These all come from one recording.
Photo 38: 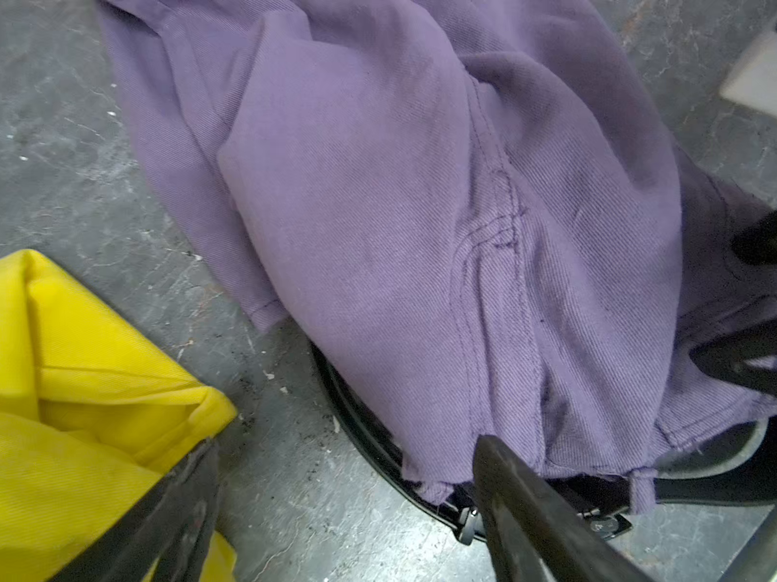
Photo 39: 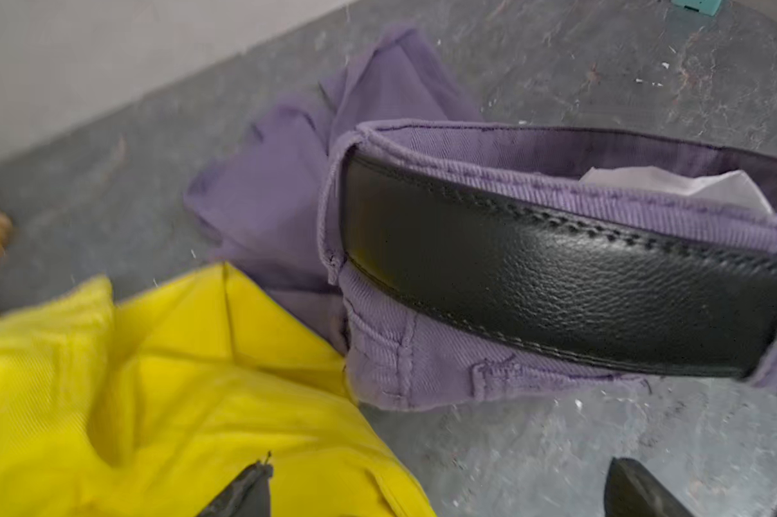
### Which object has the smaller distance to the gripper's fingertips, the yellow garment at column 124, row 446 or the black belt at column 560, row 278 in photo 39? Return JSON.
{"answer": "black belt"}

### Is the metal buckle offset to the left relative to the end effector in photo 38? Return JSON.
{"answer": false}

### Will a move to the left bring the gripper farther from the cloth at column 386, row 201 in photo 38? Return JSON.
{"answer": true}

